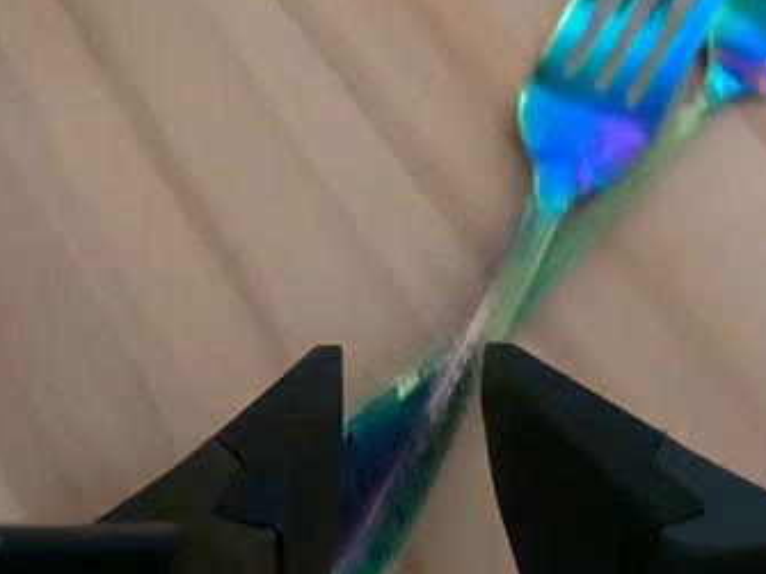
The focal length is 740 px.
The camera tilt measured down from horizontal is 80°.
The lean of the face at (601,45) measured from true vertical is 86°.
